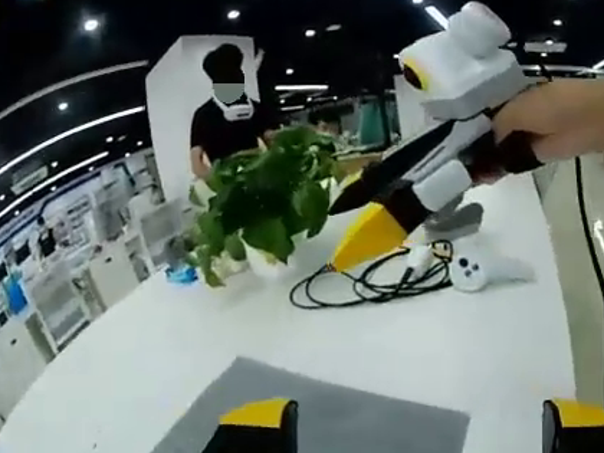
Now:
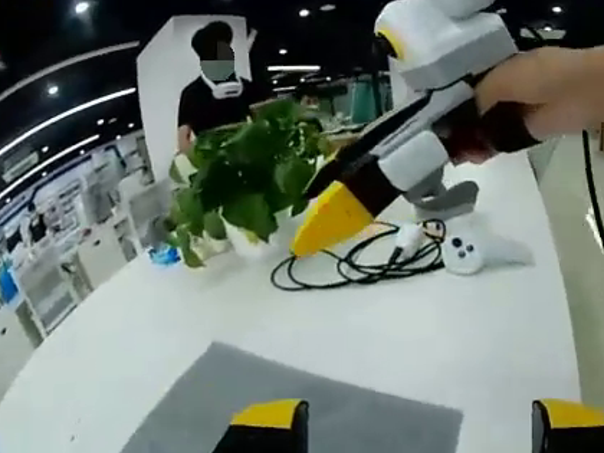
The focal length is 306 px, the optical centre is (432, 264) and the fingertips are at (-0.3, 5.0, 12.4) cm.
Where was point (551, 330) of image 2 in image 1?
[550, 341]
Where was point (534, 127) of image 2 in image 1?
[541, 152]
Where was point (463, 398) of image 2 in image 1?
[470, 403]
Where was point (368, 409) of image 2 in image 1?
[381, 413]
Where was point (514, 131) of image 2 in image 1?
[522, 156]
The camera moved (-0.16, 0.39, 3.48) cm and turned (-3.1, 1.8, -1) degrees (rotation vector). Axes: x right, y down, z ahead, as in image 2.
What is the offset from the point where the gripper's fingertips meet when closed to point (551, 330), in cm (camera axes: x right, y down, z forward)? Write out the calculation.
Match in image 1: (550, 341)
Lens distortion: too large to triangulate
Depth by eye ≈ 32.7 cm
Right of the camera ≈ 13.7 cm
Down from the camera ≈ 7.6 cm
Offset = (right, down, depth) - fingertips = (13.7, 7.6, 32.7) - (-0.3, 5.0, 12.4) = (14.0, 2.6, 20.3) cm
Would closing now pinch that exact spot? no
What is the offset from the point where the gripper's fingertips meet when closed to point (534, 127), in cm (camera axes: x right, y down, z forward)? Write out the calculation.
Match in image 1: (541, 152)
Lens distortion: too large to triangulate
Depth by eye ≈ 17.6 cm
Right of the camera ≈ 6.6 cm
Down from the camera ≈ -8.9 cm
Offset = (right, down, depth) - fingertips = (6.6, -8.9, 17.6) - (-0.3, 5.0, 12.4) = (6.9, -13.9, 5.2) cm
Would closing now pinch that exact spot? no
